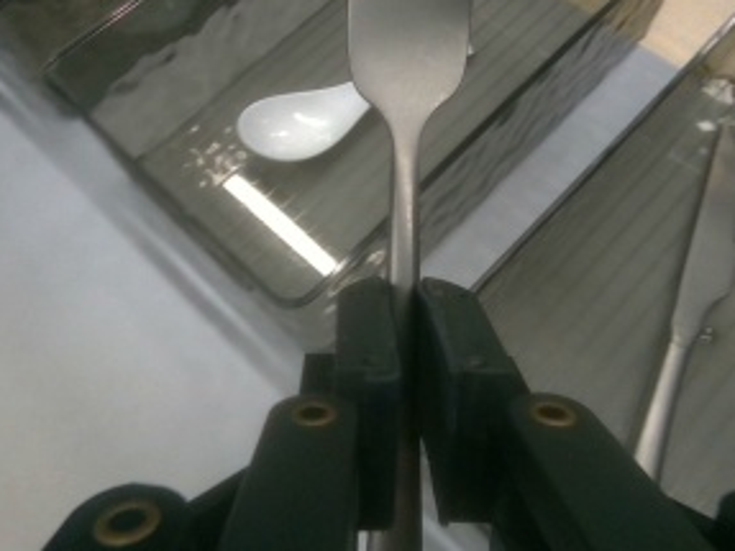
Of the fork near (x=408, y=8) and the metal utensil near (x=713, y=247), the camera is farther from the metal utensil.
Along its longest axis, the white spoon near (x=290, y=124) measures 0.062 m.
